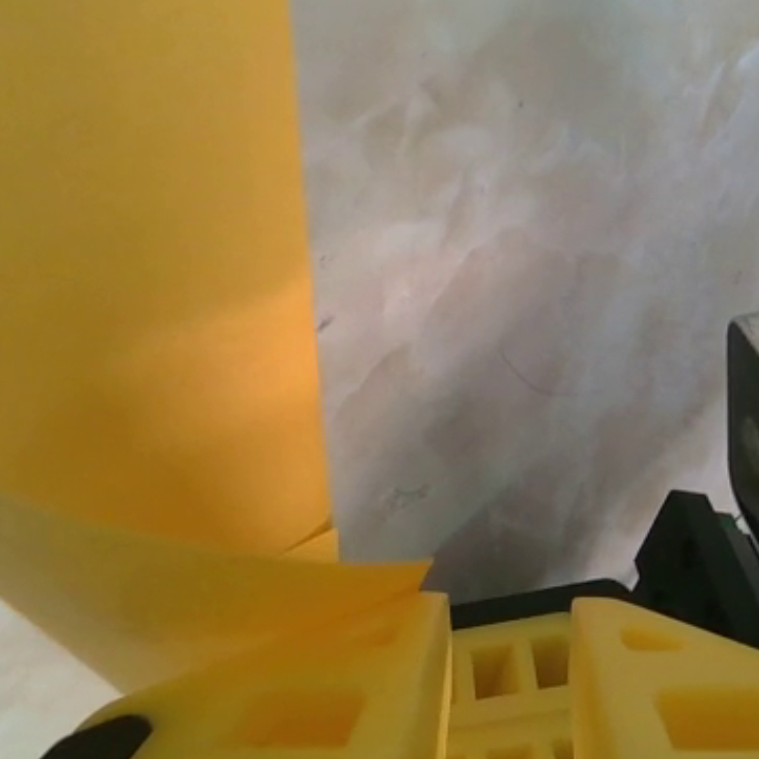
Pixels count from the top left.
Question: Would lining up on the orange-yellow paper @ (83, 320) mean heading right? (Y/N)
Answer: N

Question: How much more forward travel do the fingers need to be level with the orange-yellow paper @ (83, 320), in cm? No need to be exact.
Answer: 1 cm

